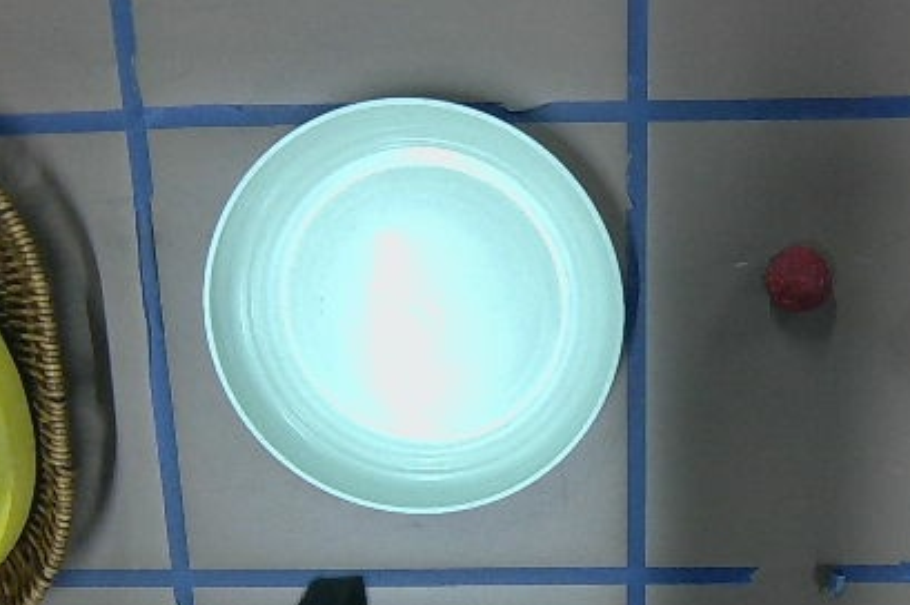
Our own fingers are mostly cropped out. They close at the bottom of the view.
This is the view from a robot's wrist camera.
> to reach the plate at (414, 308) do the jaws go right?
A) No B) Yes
A
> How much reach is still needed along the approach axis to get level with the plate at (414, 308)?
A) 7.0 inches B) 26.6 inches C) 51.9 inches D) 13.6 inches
D
